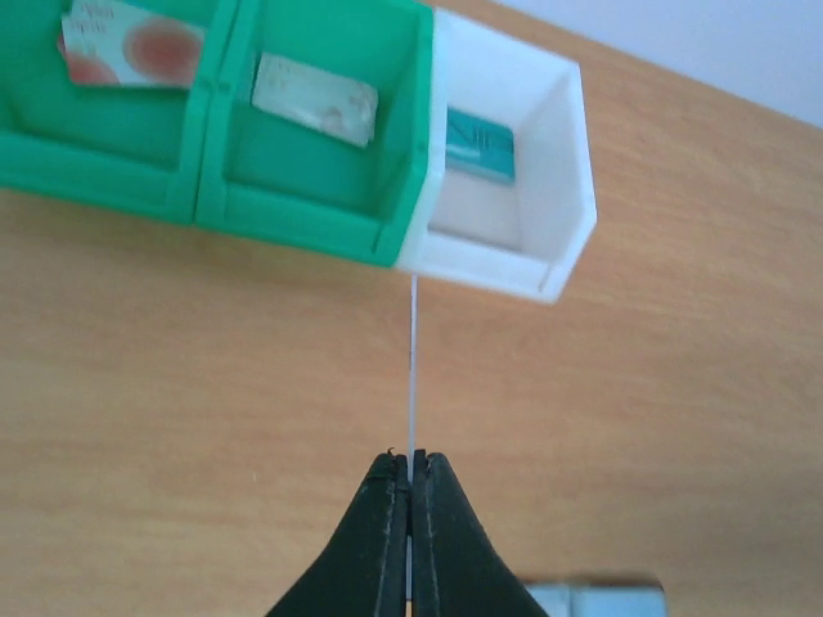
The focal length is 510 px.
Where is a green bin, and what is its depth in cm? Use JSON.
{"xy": [280, 180], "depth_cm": 34.3}
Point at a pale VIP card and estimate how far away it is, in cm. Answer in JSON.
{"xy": [116, 44], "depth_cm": 32.6}
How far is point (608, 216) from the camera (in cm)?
45.0
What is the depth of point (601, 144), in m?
0.48
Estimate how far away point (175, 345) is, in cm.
28.6
